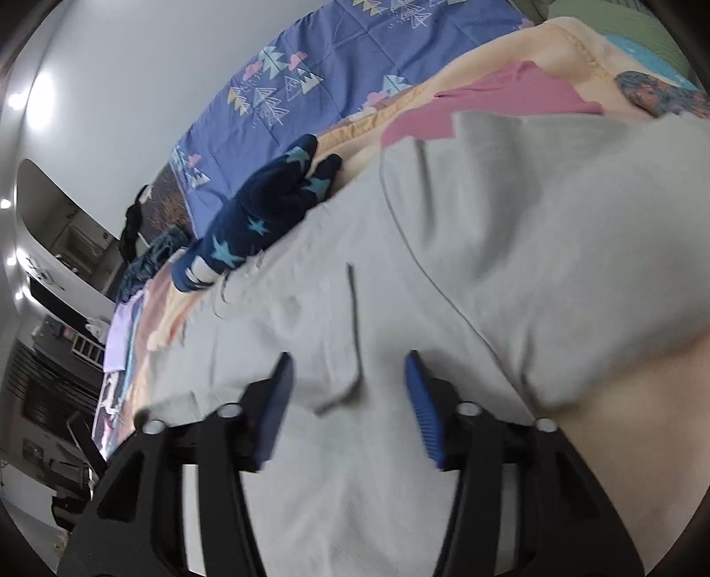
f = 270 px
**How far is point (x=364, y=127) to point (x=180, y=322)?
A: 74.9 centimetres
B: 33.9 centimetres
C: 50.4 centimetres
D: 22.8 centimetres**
C

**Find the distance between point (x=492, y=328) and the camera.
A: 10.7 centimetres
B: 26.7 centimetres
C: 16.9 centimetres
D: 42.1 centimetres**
A

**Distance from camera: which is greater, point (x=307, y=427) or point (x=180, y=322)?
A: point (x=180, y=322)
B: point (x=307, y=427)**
A

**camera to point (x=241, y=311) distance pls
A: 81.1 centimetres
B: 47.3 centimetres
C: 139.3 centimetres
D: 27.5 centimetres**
D

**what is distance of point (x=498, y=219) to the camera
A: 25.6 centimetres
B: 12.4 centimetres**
B

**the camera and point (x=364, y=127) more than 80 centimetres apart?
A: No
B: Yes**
A

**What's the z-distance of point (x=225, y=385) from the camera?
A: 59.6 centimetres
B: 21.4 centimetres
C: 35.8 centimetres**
B

